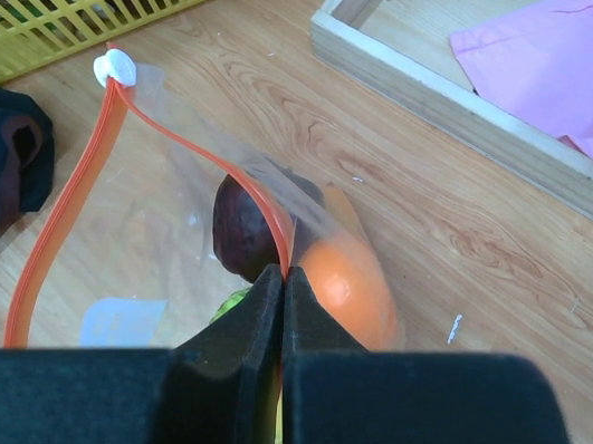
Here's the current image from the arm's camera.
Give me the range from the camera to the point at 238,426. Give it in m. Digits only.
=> 0.054
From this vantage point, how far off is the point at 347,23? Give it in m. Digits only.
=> 0.433
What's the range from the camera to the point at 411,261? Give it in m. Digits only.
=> 0.382
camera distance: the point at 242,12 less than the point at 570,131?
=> no
